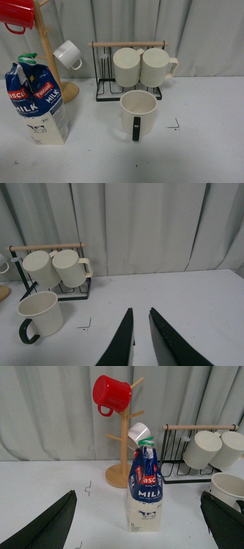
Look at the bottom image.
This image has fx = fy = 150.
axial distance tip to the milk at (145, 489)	12.8 cm
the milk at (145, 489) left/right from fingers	right by 3.2 cm
